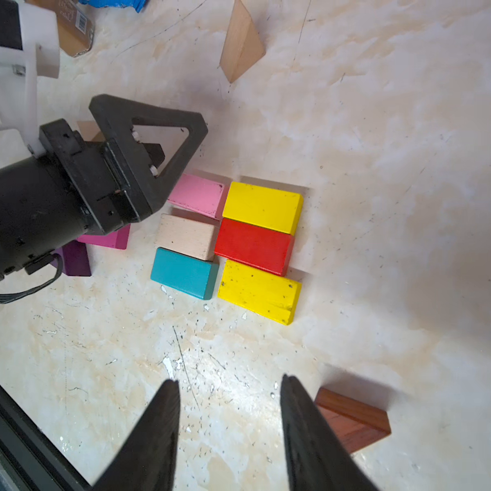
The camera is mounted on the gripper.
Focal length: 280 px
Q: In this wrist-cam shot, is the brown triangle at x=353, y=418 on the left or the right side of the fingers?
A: It's right for the brown triangle at x=353, y=418.
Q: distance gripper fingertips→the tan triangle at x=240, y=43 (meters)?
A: roughly 0.255 m
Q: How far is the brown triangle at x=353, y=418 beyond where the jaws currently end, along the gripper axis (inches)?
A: Something like 1.5 in.
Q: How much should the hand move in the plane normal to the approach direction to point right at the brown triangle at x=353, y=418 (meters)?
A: You'd move 0.074 m to the right and 0.076 m down.
